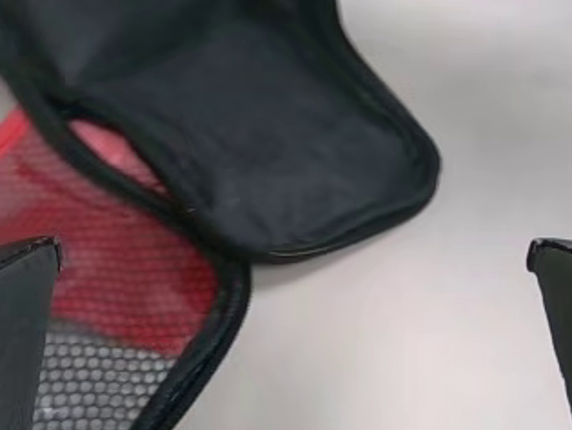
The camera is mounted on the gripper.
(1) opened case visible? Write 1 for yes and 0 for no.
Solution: 1
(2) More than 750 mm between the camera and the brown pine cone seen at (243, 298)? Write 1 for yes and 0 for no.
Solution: I don't see any brown pine cone in this image.
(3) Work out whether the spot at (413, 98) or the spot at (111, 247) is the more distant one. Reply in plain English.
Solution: The spot at (413, 98), by depth.
